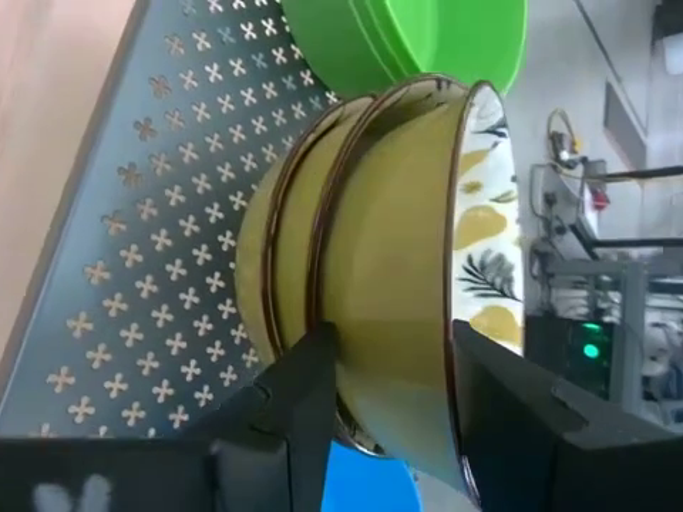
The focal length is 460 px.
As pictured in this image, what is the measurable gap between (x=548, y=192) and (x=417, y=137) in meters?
2.964

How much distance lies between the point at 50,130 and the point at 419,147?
0.230 metres

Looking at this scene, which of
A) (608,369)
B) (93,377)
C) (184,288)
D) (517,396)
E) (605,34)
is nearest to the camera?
(517,396)

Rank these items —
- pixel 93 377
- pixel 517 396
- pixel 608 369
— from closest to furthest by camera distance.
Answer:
pixel 517 396 → pixel 93 377 → pixel 608 369

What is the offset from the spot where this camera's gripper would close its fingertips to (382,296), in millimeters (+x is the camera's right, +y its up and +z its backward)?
(-4, 11, 14)

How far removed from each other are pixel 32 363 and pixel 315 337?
86mm

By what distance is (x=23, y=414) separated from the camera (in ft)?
0.411

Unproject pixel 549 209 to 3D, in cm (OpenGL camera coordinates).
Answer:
(126.8, 28.1, -279.5)

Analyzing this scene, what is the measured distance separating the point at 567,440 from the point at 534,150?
285.8 cm

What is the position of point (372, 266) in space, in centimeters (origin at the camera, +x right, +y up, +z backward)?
(0.6, -0.2, -9.8)

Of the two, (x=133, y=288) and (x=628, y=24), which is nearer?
(x=133, y=288)

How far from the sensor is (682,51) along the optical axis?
4.185m

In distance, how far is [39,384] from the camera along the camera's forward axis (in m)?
0.128

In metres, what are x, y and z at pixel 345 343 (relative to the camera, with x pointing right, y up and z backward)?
(0.001, -0.019, -0.103)

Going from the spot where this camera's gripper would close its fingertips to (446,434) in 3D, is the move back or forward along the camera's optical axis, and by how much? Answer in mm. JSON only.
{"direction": "back", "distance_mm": 18}

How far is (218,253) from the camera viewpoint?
16.7 cm

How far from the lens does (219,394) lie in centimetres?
16.8

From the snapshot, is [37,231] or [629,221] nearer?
[37,231]

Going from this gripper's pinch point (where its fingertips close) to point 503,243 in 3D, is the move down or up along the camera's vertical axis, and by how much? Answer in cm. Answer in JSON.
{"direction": "up", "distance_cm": 2.3}

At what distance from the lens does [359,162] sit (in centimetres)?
11.2

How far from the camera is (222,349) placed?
168mm

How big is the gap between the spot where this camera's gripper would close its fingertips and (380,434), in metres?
0.023

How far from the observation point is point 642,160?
4.144 metres

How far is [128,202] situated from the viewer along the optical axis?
0.475ft

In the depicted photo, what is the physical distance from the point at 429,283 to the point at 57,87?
0.827ft

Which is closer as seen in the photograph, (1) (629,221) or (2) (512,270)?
(2) (512,270)

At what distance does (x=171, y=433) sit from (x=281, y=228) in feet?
0.286
